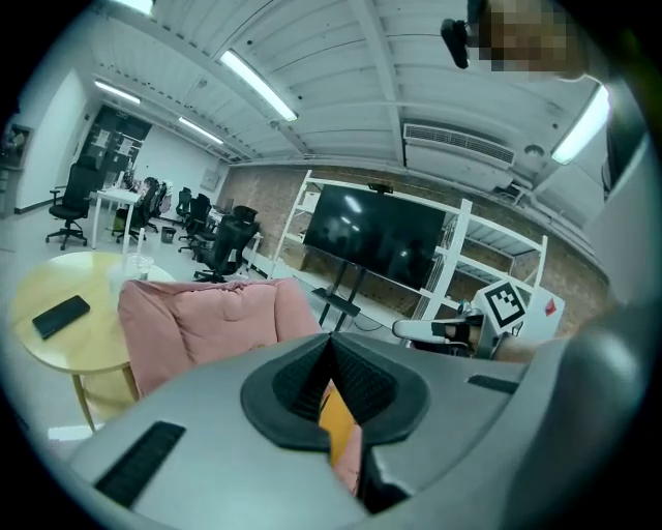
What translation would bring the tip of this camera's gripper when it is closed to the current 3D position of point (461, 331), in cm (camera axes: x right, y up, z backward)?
(16.8, -4.3, -4.8)

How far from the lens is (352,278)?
2.216m

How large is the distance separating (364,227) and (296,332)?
1109mm

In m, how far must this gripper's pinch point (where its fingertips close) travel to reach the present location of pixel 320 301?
2.140

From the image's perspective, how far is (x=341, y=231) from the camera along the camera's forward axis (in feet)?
4.889

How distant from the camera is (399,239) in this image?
125.6 centimetres

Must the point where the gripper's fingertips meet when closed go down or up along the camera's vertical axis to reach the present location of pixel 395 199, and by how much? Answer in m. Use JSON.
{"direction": "up", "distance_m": 0.601}

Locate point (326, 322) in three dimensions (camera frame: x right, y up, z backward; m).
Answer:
(-0.028, -0.746, -1.756)

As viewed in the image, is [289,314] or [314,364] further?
[289,314]

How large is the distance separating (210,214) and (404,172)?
4221 millimetres

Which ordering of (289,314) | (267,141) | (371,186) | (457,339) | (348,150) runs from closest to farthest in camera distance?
(457,339) → (289,314) → (371,186) → (348,150) → (267,141)

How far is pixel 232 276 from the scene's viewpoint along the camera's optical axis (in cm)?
223.6

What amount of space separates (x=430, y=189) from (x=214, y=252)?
2872 millimetres

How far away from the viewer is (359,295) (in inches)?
82.12

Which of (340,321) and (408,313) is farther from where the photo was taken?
(408,313)

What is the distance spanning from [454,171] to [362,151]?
1524 mm

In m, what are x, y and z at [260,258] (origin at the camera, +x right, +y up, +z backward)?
(-1.440, 0.020, -3.118)

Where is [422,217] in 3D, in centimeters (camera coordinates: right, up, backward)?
(79.7, 35.2, -118.4)

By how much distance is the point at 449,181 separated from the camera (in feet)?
5.397

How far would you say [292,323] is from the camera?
0.595 m

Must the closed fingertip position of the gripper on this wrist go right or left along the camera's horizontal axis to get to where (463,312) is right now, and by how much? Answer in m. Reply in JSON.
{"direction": "right", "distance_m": 0.199}

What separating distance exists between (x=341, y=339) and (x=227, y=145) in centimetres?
526.8

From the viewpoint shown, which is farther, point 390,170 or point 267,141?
point 267,141

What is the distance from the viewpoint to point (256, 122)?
2.254m

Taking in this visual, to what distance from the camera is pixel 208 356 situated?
30.5cm

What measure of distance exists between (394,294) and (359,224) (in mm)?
1151

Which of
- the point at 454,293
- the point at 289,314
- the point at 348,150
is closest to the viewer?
the point at 289,314
